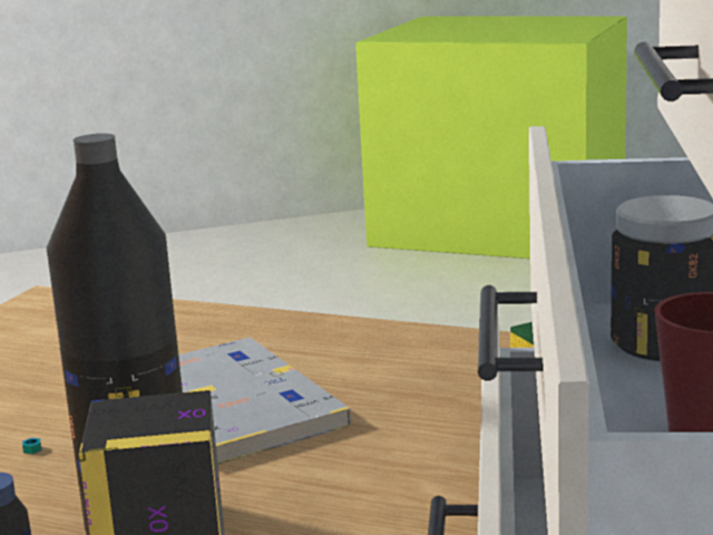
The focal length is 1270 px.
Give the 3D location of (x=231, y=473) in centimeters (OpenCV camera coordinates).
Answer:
(-10.7, 17.5, 107.9)

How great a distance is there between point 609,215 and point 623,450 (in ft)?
1.513

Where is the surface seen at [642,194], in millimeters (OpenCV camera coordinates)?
(211, -54, 935)

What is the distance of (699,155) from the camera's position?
2.409 ft

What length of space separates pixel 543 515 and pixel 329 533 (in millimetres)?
164

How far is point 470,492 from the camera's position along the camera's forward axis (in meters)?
1.025

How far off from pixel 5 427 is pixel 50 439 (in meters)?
0.060

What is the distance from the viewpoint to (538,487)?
1004 mm

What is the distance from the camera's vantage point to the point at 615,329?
34.22 inches

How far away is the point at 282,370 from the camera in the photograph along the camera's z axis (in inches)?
48.82

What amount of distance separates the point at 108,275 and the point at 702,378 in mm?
423

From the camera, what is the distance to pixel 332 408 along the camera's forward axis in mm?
1150

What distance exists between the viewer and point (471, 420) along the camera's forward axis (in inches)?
45.31

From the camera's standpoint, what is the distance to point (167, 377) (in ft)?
3.114

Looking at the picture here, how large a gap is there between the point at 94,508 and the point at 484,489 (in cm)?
22.0

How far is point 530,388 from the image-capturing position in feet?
3.260

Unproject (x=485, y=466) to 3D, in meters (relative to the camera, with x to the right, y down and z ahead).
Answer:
(0.076, 0.118, 0.751)

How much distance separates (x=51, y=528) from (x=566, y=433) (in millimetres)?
616
